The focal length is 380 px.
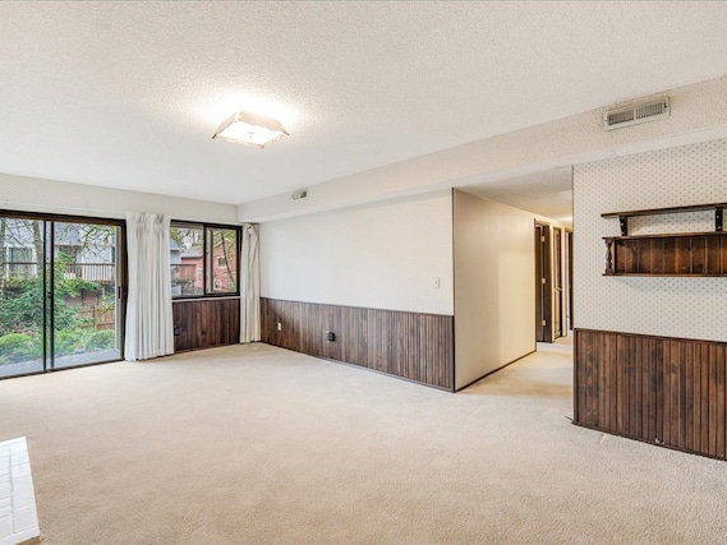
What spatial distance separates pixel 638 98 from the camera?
279 centimetres

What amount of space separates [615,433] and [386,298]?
265cm

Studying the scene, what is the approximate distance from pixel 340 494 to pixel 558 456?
161 centimetres

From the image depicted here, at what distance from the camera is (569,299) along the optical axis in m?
7.90

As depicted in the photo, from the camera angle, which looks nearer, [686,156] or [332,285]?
[686,156]

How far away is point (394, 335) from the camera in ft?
15.9

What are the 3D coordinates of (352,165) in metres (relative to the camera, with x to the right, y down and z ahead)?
(-0.14, -1.25, 4.45)

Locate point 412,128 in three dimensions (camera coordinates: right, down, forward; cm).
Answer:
(41, -123, 329)

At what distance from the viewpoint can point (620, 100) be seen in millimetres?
2820

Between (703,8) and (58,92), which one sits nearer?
(703,8)

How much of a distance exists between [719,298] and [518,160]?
1.73 metres

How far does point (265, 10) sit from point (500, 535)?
279cm

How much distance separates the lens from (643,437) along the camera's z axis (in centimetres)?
307

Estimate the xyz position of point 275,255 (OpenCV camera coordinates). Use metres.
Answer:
(-1.58, -0.30, 6.79)

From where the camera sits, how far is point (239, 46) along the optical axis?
6.65 feet

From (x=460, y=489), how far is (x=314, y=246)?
421cm

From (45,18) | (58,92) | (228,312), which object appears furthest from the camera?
(228,312)

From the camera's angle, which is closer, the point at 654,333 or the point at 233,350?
the point at 654,333

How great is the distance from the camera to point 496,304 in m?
5.13

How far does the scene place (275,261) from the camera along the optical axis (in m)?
6.79

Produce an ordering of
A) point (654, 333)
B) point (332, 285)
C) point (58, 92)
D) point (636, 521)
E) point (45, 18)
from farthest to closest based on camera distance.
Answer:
1. point (332, 285)
2. point (654, 333)
3. point (58, 92)
4. point (636, 521)
5. point (45, 18)

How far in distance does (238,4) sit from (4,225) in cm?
515

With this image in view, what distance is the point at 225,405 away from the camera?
12.4 ft
